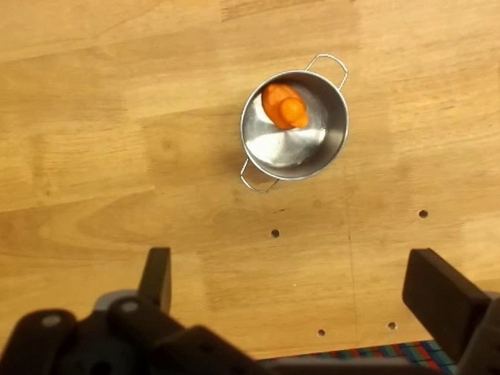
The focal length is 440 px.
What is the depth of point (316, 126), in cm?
45.0
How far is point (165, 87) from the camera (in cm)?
45.1
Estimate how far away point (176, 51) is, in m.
0.44
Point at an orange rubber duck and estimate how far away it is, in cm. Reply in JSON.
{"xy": [283, 108], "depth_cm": 41.8}
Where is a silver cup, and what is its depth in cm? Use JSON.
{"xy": [332, 122], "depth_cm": 42.7}
